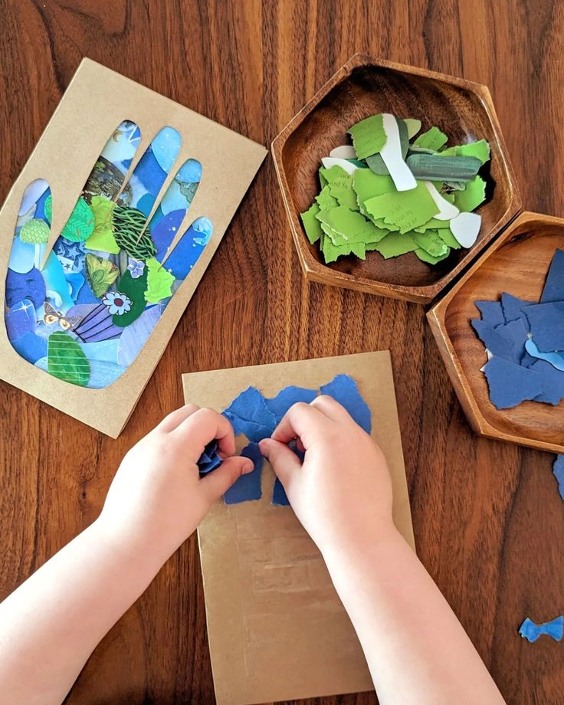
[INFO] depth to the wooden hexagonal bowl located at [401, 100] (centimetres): 56.5
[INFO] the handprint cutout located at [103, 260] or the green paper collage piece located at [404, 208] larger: handprint cutout
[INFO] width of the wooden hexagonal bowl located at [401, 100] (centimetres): 14.0
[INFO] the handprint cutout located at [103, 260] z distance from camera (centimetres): 57.3
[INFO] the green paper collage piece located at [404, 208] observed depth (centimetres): 55.8
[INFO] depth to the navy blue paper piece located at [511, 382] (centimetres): 55.2
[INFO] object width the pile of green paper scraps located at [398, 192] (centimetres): 10.9
